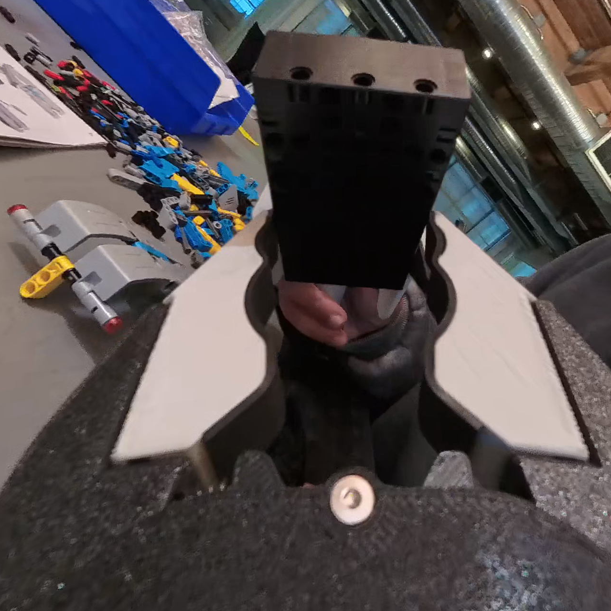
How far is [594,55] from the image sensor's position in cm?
305.1

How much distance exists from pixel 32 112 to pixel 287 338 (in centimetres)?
25.9

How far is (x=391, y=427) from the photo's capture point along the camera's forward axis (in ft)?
1.095

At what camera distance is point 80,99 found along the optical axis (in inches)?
14.43

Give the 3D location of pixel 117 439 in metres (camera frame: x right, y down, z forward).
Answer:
(-0.029, 0.020, 0.071)

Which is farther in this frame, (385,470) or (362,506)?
(385,470)

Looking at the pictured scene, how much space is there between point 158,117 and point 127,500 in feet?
1.740

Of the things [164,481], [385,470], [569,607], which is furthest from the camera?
[385,470]

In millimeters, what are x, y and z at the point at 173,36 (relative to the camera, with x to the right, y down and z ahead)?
(-154, -326, 445)

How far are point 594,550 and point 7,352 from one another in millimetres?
202

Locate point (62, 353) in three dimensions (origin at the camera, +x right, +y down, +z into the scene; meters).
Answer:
(-0.106, 0.018, 0.196)

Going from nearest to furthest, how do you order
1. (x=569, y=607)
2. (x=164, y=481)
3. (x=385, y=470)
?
1. (x=569, y=607)
2. (x=164, y=481)
3. (x=385, y=470)

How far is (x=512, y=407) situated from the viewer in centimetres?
6.6

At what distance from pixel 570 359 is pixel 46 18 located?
0.619m

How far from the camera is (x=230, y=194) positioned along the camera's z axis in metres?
0.457

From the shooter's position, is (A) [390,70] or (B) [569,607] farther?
(A) [390,70]

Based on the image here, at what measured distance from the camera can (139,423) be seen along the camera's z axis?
0.240 feet

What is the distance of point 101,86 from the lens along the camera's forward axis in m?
0.425

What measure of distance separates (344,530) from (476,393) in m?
0.033

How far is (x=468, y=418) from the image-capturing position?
6.7 centimetres

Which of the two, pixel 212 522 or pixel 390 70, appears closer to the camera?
pixel 212 522

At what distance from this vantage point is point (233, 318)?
0.090 m
